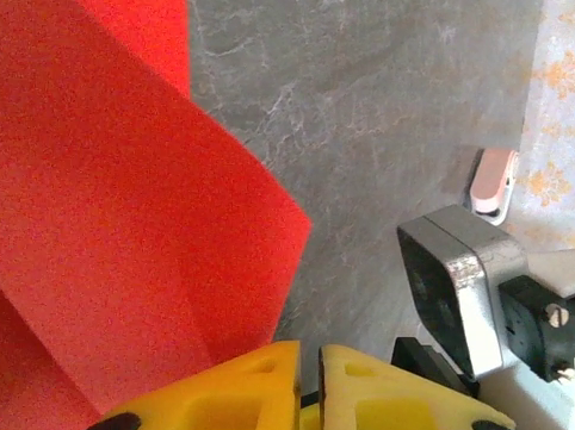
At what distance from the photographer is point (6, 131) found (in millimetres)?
76

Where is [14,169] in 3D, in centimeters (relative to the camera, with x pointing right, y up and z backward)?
(-4.4, 0.7, -7.8)

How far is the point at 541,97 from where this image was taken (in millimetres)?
588

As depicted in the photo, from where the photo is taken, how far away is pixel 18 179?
7.8 centimetres

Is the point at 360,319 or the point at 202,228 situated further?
the point at 360,319

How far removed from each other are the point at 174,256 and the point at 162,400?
0.133ft

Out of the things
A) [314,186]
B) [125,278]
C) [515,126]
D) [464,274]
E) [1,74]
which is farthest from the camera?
[515,126]

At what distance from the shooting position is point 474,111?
0.348 meters

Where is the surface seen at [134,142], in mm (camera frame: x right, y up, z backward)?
(-30, 15, -94)

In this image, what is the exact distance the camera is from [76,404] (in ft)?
0.313

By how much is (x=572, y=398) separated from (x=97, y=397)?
115mm

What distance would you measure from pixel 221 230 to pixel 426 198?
0.195 metres

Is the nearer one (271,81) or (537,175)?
(271,81)

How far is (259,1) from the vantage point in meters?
0.128

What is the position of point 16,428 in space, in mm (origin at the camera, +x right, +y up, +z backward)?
(-48, -38, -86)

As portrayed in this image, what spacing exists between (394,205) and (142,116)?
6.66 inches

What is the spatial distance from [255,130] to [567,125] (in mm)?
581

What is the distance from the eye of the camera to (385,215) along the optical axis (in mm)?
233

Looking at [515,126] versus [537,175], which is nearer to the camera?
[515,126]

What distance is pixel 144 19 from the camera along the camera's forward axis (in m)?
0.094

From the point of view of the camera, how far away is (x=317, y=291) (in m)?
0.188

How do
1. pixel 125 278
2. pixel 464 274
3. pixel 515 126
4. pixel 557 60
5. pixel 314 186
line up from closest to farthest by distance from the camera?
pixel 125 278
pixel 464 274
pixel 314 186
pixel 515 126
pixel 557 60
